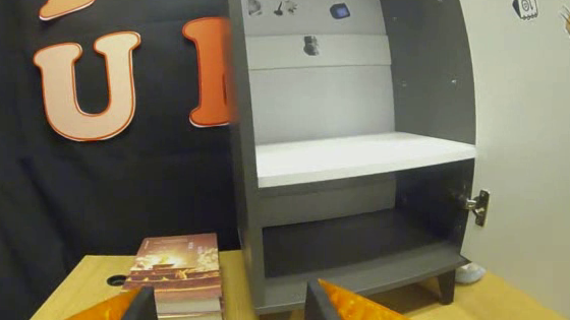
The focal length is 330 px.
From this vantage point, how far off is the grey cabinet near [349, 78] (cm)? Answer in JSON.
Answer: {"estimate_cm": 70}
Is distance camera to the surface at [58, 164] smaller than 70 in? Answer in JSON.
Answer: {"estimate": true}
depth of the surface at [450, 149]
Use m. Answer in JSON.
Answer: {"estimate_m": 0.46}
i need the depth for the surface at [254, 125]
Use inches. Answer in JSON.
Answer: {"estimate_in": 27}
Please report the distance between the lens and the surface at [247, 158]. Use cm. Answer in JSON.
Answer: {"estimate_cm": 36}
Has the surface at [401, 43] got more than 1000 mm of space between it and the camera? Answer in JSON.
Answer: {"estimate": false}
